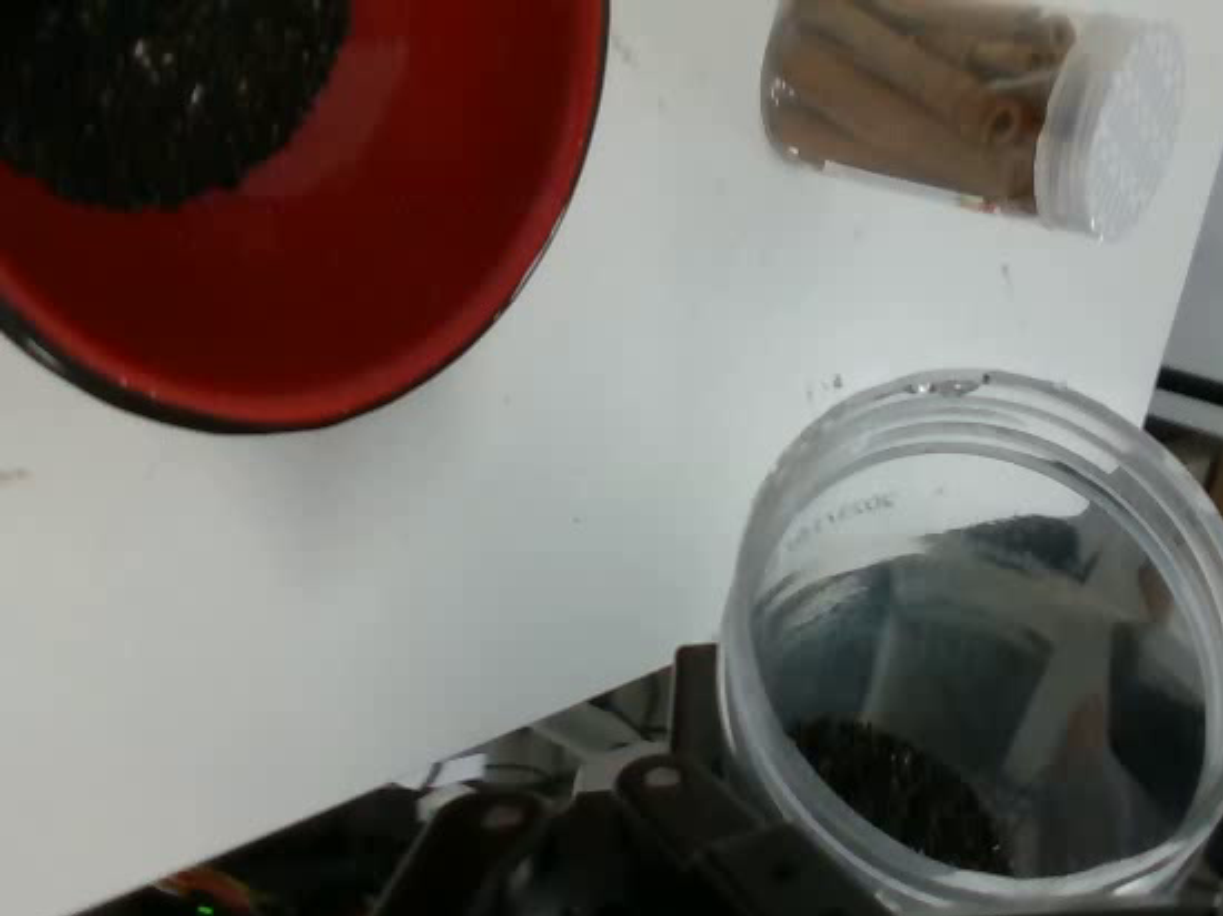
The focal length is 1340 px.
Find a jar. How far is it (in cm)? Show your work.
Position in the image: (1039, 112)
Opposite edges: (765, 58), (1173, 139)
Size in pixels = √((1173 - 765)² + (139 - 58)²) = 416 px
True size ≈ 13.2 cm
Distance = focal length × true size / size in pixels = 1340 × 13.2 / 416 = 42.5 cm
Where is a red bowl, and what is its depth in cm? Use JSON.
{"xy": [283, 301], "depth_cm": 28.8}
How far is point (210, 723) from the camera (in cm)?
35.2
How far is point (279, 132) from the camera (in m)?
0.30
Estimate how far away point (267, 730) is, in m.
0.37
